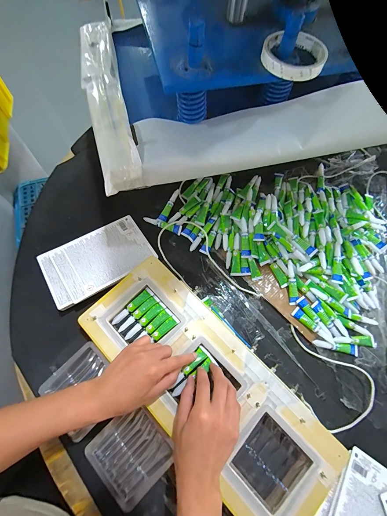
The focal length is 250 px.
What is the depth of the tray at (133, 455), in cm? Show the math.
Edges: (106, 425), (153, 486)
Physical size ~ 11.5 cm
Size in the image = sqrt((153 - 106)**2 + (486 - 425)**2) = 77 px
Depth = focal length * physical size / size in the image = 250 * 11.5 / 77 = 37.3 cm
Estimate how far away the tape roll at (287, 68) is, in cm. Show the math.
Edges: (260, 55), (328, 55)
Physical size ~ 9.8 cm
Size in the image = 328 - 260 = 68 px
Depth = focal length * physical size / size in the image = 250 * 9.8 / 68 = 36.0 cm
